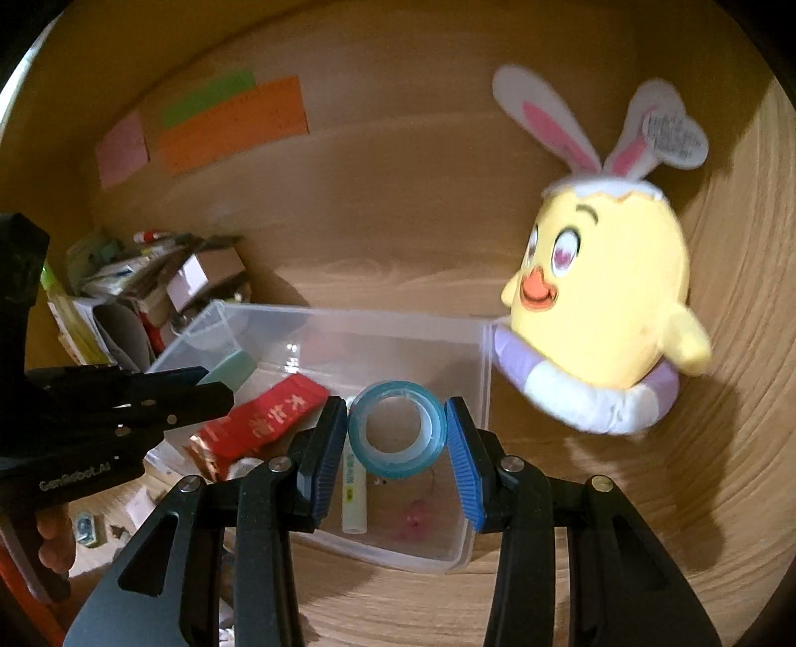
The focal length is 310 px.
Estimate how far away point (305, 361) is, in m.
0.281
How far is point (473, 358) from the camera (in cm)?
22.8
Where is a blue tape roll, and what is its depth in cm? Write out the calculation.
Position in the image: (402, 464)
Endpoints: (397, 380), (397, 478)
Apparent size = 478 - 380 = 98 px
Physical size ≈ 3.9 cm
Distance = focal length × physical size / apparent size = 310 × 3.9 / 98 = 12.3 cm
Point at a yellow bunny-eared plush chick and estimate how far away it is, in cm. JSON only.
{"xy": [598, 290], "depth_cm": 14.1}
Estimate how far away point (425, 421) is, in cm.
12.0
